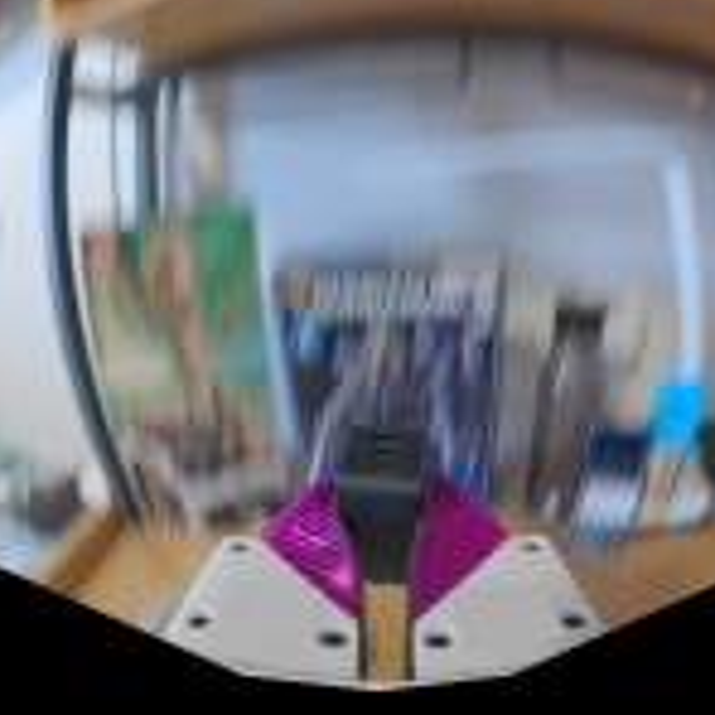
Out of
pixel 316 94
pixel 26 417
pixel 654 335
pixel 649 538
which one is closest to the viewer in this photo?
pixel 649 538

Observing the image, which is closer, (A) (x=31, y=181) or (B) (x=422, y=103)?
(B) (x=422, y=103)

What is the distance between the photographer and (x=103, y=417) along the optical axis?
1.538 ft

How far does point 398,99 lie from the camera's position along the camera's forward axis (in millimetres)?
488

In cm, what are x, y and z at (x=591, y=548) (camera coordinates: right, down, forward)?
(28.7, 25.0, 43.0)

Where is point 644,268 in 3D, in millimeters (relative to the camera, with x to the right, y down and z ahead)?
(438, -125, 526)

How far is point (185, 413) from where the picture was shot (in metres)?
0.471

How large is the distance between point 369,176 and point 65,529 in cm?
81.6

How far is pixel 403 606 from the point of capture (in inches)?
15.63

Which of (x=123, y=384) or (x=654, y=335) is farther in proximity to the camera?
(x=654, y=335)

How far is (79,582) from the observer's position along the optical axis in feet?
1.234

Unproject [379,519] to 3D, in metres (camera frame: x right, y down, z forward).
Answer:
(0.006, 0.048, 0.119)

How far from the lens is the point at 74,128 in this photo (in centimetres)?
55.8

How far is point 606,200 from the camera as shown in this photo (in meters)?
0.500

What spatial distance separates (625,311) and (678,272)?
11.8cm

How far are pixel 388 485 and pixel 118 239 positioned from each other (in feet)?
1.399

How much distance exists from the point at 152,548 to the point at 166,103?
62.4cm

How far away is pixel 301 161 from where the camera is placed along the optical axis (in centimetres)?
53.9

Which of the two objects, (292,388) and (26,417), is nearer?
(292,388)

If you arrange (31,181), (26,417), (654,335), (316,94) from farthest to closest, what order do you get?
1. (26,417)
2. (31,181)
3. (654,335)
4. (316,94)

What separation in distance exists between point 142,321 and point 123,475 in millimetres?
221

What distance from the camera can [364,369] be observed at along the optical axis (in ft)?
1.428

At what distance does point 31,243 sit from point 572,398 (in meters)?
0.976
